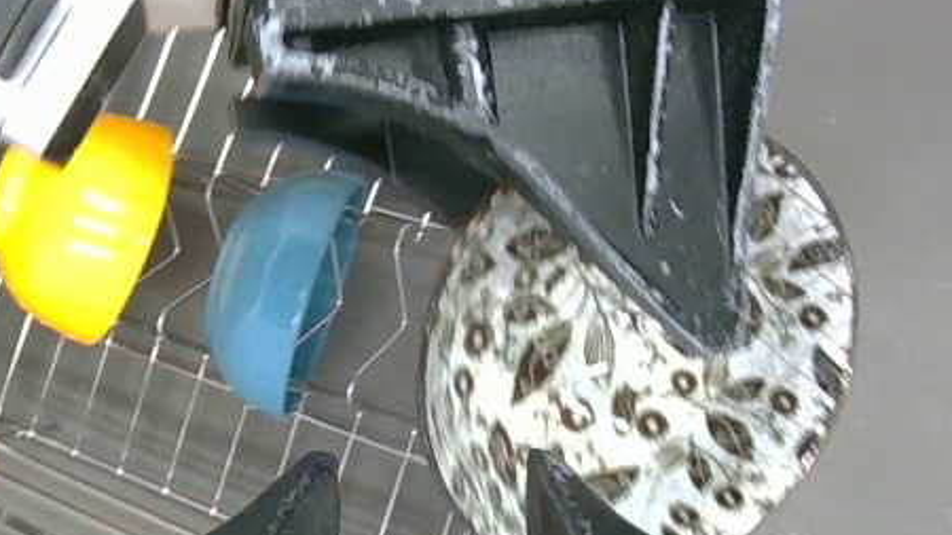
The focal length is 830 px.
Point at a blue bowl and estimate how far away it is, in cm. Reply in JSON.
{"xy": [276, 290], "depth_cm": 34.0}
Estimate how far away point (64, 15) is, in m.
0.16
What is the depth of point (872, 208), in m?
0.37
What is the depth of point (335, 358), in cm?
43.6
